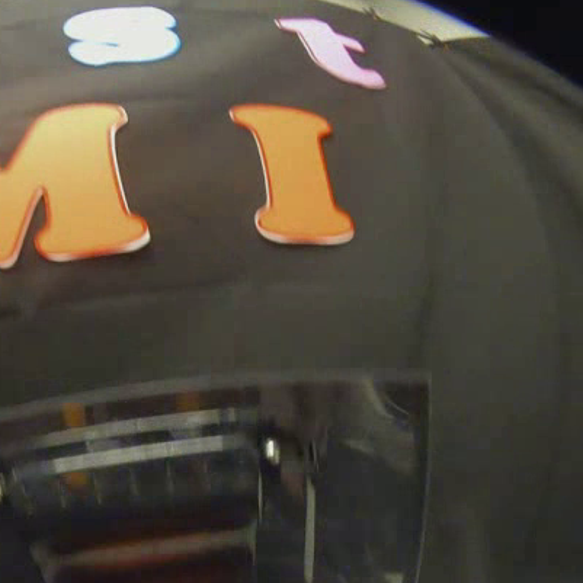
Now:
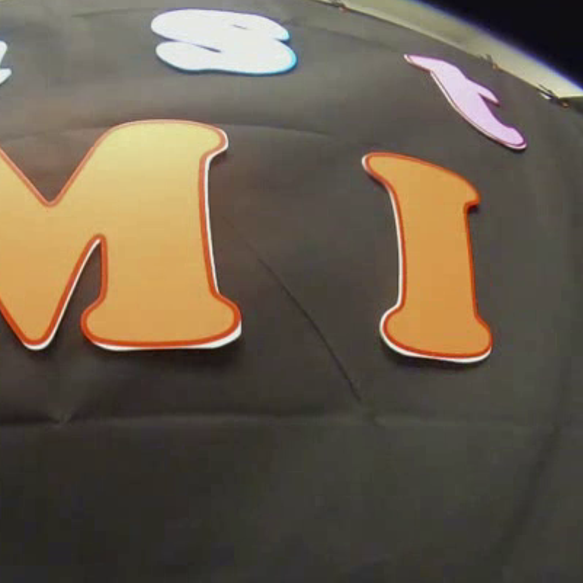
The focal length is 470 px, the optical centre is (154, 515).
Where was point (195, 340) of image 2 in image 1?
[117, 245]
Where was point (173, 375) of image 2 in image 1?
[105, 272]
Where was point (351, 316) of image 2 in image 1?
[232, 219]
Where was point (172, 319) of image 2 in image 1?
[100, 234]
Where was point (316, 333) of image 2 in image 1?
[205, 233]
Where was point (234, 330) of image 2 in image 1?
[144, 236]
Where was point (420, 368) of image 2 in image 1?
[294, 249]
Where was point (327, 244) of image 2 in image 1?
[206, 173]
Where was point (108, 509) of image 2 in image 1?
[71, 373]
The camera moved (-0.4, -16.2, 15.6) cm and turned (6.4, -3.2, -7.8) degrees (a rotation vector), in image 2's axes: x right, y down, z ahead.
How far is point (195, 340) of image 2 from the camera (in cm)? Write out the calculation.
In image 1: (117, 245)
Lens distortion: too large to triangulate
Depth ~ 42.4 cm
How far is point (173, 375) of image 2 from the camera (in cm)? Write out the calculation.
In image 1: (105, 272)
Lens distortion: too large to triangulate
Depth ~ 44.1 cm
